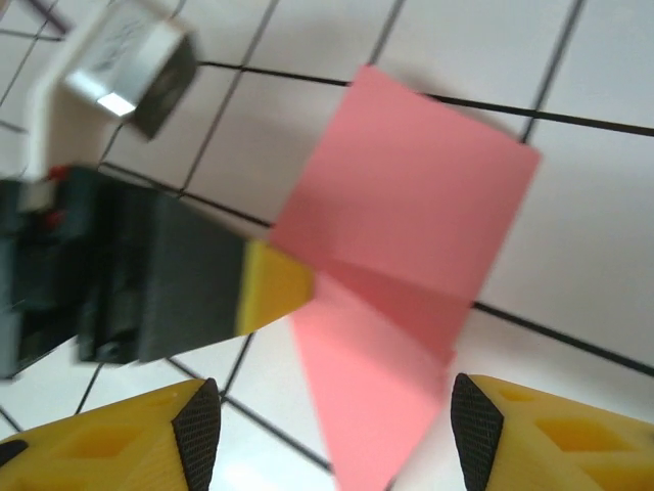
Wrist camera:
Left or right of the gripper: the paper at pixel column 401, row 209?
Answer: Right
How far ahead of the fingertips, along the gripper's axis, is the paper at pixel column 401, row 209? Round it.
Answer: 5 in
